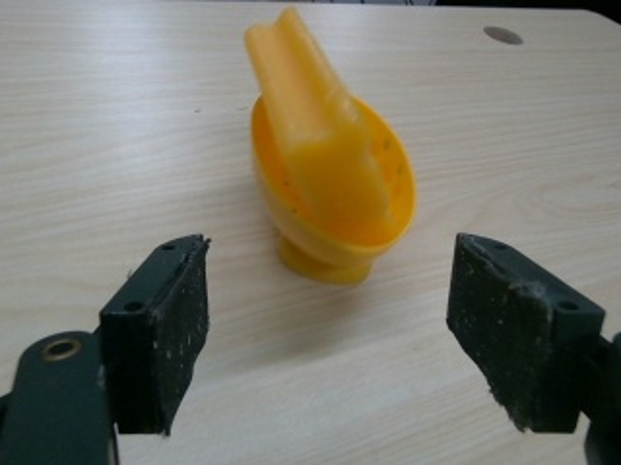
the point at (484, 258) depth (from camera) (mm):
91
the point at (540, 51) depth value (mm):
519
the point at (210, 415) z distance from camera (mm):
164
